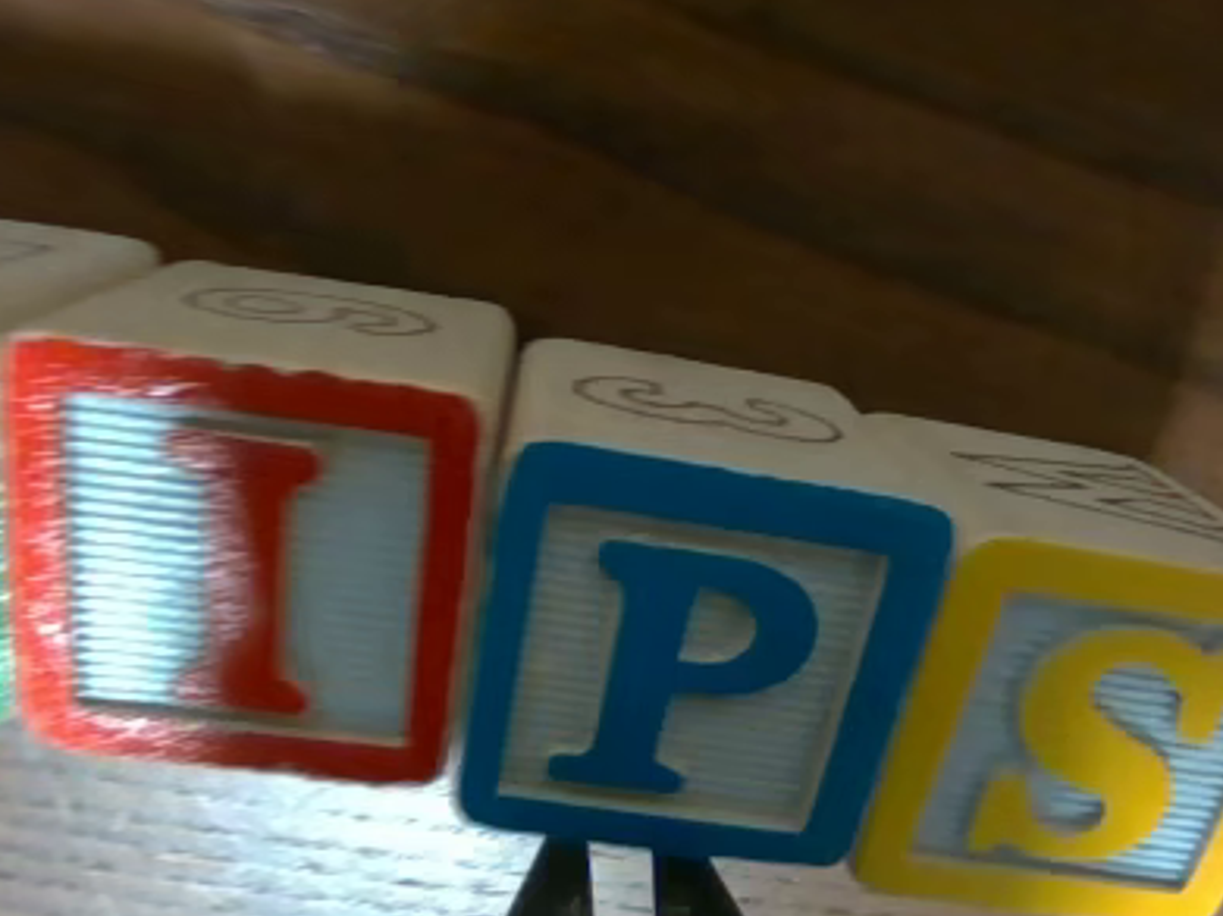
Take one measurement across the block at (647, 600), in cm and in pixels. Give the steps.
Real size ~ 2.9 cm
Opposite edges: (493, 578), (921, 641)
Size in pixels = sqrt((921 - 493)**2 + (641 - 578)**2) = 433 px
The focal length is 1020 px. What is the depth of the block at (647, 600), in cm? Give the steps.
Depth = focal length * real size / size in pixels = 1020 * 2.9 / 433 = 6.8 cm
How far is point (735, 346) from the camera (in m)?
0.09
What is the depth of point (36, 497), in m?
0.06
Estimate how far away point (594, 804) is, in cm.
7.2
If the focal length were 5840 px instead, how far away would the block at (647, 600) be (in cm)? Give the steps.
Depth = focal length * real size / size in pixels = 5840 * 2.9 / 433 = 39.1 cm
